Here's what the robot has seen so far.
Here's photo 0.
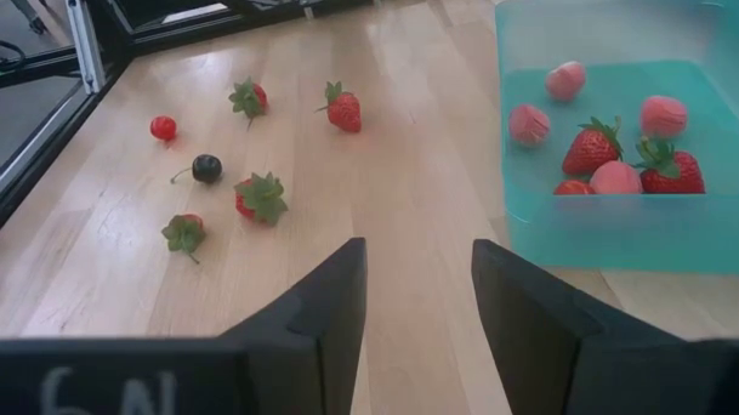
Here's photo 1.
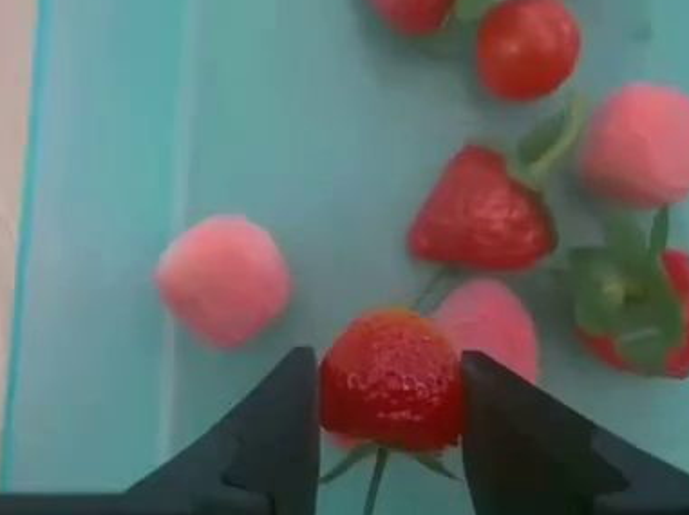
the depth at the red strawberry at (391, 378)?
About 9.1 cm.
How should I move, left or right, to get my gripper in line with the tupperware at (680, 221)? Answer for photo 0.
Right.
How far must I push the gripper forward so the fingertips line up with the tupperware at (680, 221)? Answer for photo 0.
About 7.7 cm.
